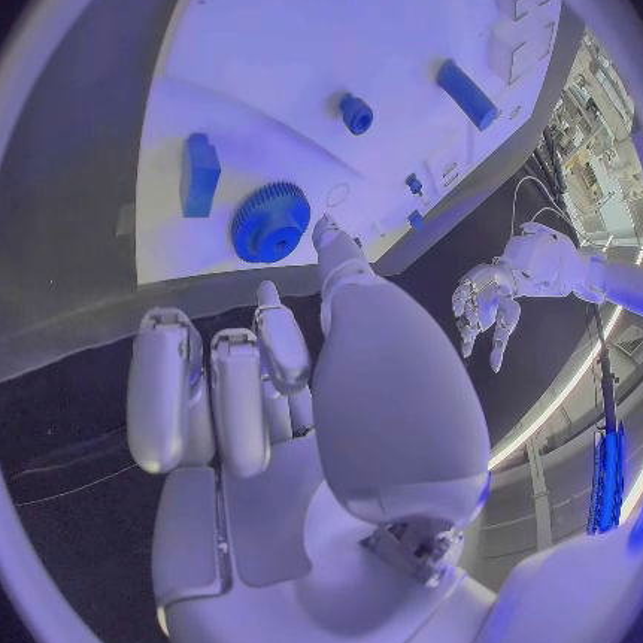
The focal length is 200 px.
[request] the depth at the spot at pixel 169,226? Write numbers in words.
[reply] nine centimetres
[request] Tell me the distance between the spot at pixel 290,94 and the spot at pixel 296,114. Write numbers in words.
[reply] one centimetre
[request] What's the distance between the spot at pixel 191,267 and the spot at pixel 169,226? Write numbers in words.
[reply] four centimetres
[request] Let me know the depth of the spot at pixel 336,114. Write numbers in words.
[reply] eight centimetres
[request] Tell me which of the spot at pixel 296,114 and the spot at pixel 191,267 sits nearer to the lens.
[reply] the spot at pixel 296,114
[request] Along the viewing direction, how far away is the spot at pixel 300,170? Write numbers in words.
[reply] twelve centimetres
[request] Can you tell how far the spot at pixel 290,94 is from the camera? Write numbers in words.
[reply] six centimetres
[request] How far does the camera sit from the spot at pixel 455,212? Write numbers in words.
[reply] forty-three centimetres
